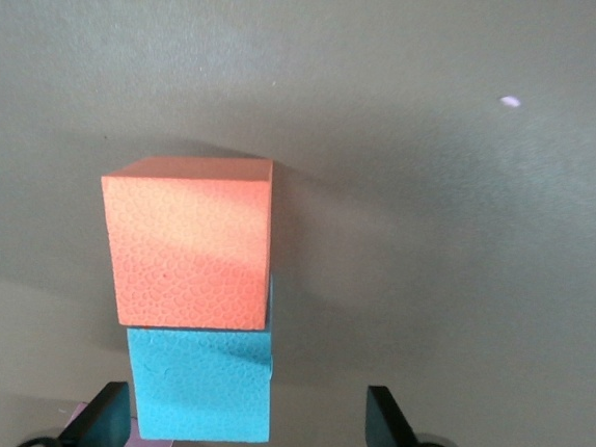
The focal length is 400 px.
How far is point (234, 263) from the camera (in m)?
0.151
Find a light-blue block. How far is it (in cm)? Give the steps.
Position in the image: (202, 379)
Edge pixels: (133, 374), (271, 374)
Span in pixels = 271 − 133 = 138 px
Actual span ≈ 5.9 cm
Distance = focal length × actual span ÷ span in pixels = 400 × 5.9 ÷ 138 = 17.1 cm
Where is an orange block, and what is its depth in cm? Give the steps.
Position in the image: (189, 218)
Edge pixels: (110, 241), (269, 244)
Span in pixels = √((269 − 110)² + (244 − 241)²) = 159 px
Actual span ≈ 5.9 cm
Distance = focal length × actual span ÷ span in pixels = 400 × 5.9 ÷ 159 = 14.8 cm
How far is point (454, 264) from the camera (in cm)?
21.5
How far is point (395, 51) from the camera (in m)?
0.180
